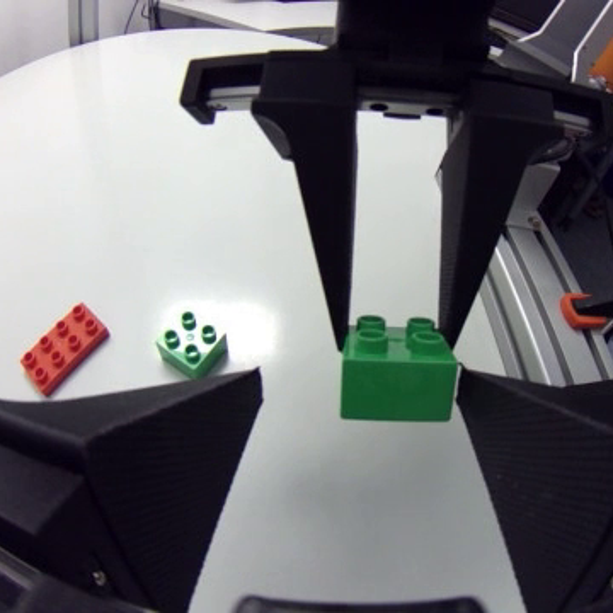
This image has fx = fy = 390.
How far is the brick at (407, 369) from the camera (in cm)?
10.3
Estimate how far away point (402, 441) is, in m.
0.216
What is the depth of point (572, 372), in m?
0.226
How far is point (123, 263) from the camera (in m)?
0.252
